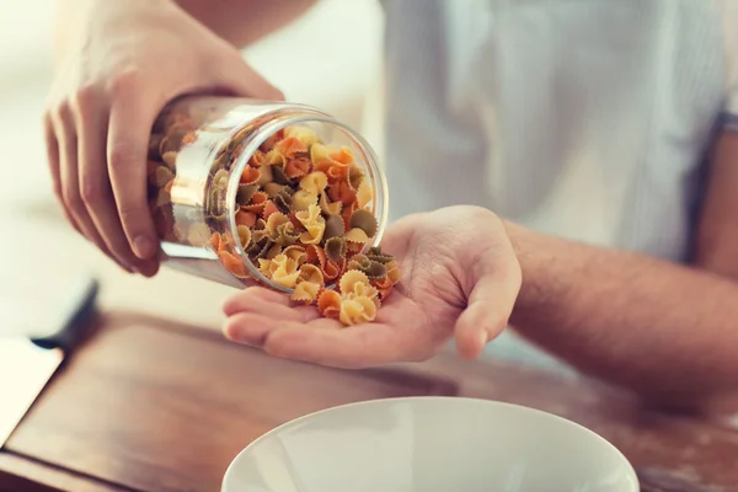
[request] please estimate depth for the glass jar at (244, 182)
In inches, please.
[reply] 26.0 inches
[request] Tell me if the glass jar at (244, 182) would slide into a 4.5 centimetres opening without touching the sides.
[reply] No
